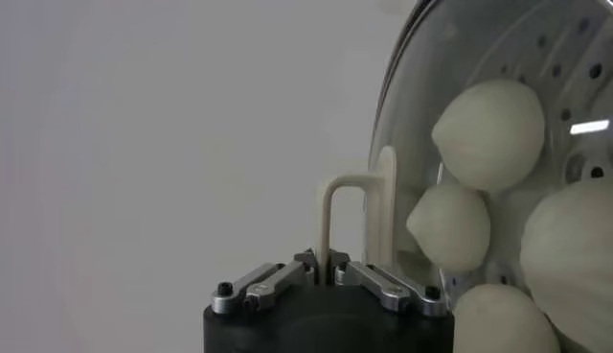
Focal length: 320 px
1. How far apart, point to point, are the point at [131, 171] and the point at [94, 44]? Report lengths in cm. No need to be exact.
~20cm
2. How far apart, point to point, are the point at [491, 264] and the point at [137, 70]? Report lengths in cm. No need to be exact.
~51cm
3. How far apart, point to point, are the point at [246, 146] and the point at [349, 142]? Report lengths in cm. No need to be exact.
~16cm
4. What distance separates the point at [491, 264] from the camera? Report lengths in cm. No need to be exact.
Around 25cm.
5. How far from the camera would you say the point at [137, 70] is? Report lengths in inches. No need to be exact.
18in, roughly.
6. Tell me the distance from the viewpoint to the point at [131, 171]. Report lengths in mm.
Around 474mm.
